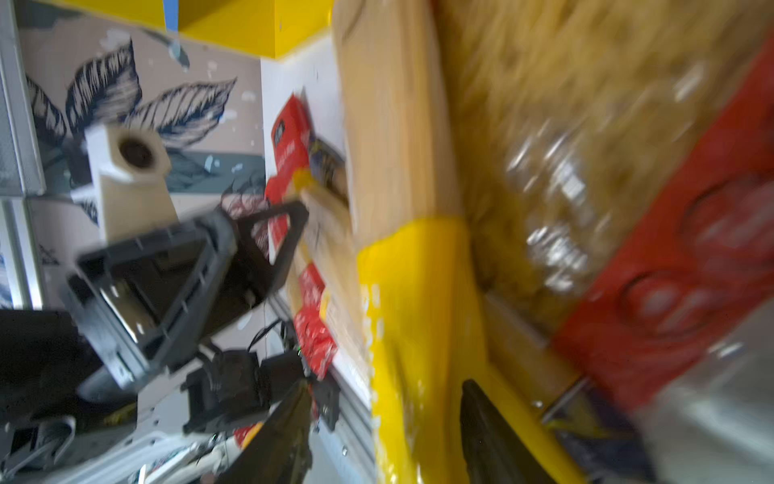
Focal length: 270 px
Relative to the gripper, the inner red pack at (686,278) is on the right.
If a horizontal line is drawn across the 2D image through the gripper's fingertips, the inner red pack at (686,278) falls above it.
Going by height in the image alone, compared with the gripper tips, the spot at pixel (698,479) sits lower.
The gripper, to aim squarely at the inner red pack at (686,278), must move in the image up.
